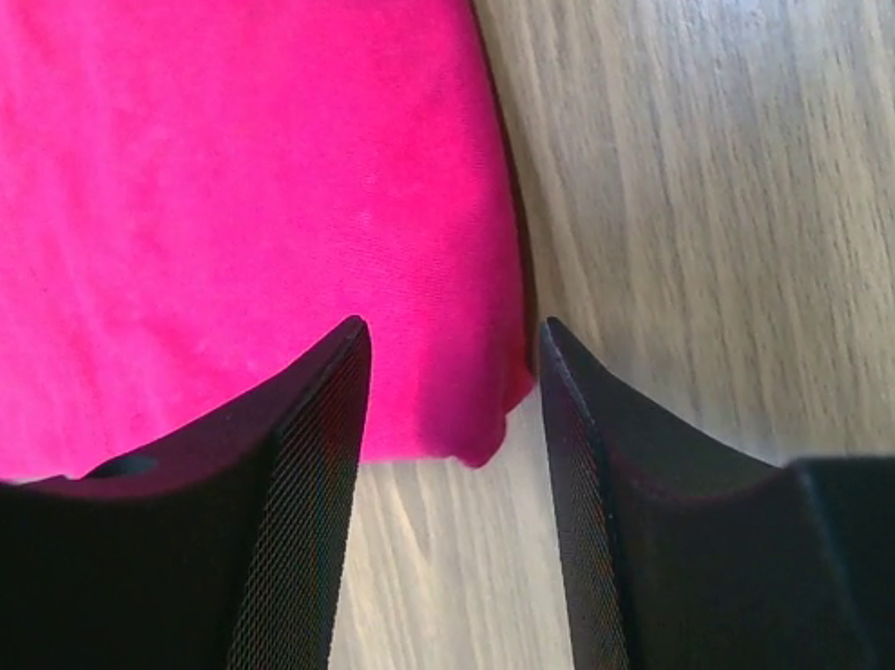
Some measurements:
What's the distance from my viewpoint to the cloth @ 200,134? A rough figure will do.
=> 216 mm
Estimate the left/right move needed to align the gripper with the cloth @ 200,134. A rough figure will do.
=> 80 mm to the left
